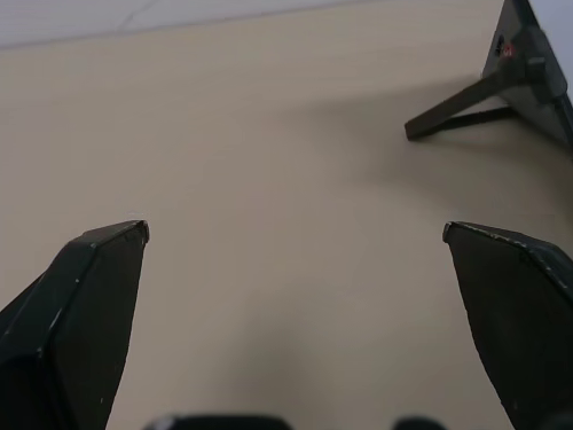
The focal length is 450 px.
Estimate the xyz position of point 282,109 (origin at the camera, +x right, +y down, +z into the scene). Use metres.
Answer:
(-0.003, -0.073, 0.310)

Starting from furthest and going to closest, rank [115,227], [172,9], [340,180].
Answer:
[172,9] > [340,180] > [115,227]

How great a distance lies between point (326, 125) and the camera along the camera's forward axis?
29.6cm

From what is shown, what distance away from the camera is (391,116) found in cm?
30.0

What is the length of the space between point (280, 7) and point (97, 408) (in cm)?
42.9

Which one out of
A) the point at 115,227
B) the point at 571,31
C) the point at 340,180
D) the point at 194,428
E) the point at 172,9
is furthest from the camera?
the point at 172,9

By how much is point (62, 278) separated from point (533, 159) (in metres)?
0.267

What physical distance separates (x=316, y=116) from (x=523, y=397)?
245mm

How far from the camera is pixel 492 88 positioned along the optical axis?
193 mm

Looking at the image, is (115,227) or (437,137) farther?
(437,137)

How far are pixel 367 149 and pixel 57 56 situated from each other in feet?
0.974

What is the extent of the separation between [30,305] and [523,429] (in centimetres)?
8.1

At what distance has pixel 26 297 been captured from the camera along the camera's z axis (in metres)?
0.063

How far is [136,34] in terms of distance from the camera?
0.414 meters

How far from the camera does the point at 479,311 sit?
0.092m

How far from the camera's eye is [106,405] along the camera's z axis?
75 millimetres

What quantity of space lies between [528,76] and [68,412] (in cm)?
18.9

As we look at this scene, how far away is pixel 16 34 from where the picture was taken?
0.397 m

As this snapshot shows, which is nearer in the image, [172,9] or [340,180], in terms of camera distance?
[340,180]

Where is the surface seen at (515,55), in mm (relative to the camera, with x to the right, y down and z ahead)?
(93, -65, 185)

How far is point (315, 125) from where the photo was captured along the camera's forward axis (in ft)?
0.974

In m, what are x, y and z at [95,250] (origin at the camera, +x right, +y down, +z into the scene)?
(-0.031, 0.006, 0.072)
